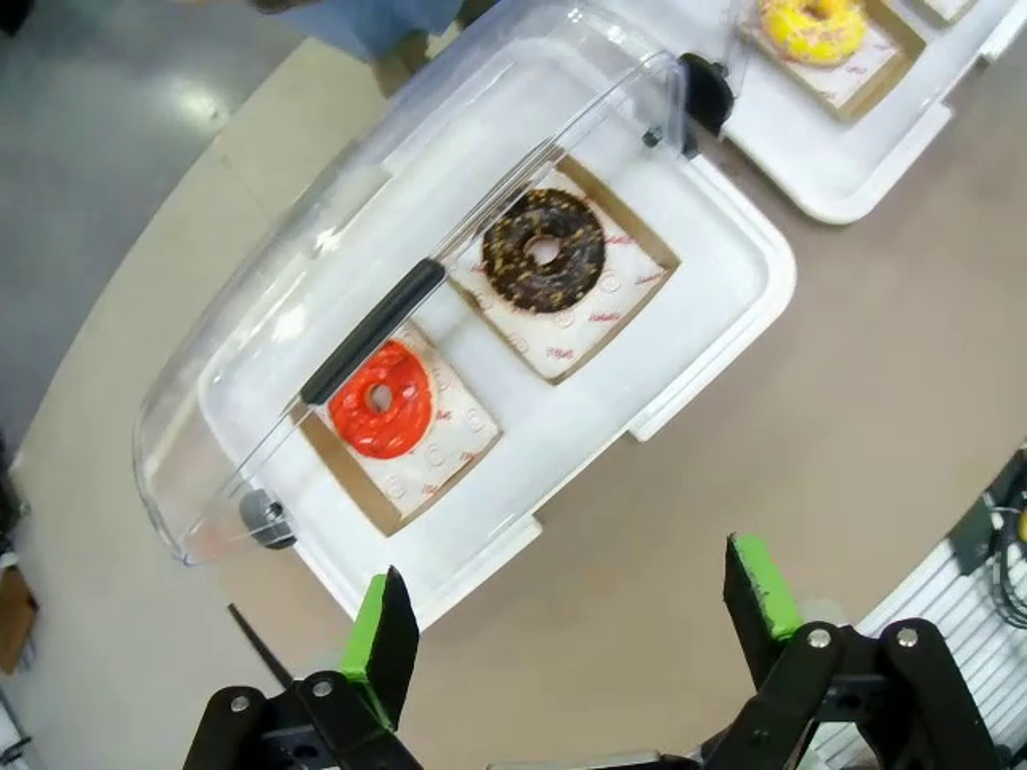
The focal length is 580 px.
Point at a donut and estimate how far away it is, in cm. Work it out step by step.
Pixel: (551, 217)
Opposite edges: (501, 296), (590, 210)
Apparent span = √((590 − 501)² + (296 − 210)²) = 124 px
Physical span ≈ 9.2 cm
Depth = focal length × physical span / apparent span = 580 × 9.2 / 124 = 43.0 cm
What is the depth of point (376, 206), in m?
0.275
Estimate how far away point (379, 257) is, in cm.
27.0
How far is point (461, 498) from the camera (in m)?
0.458
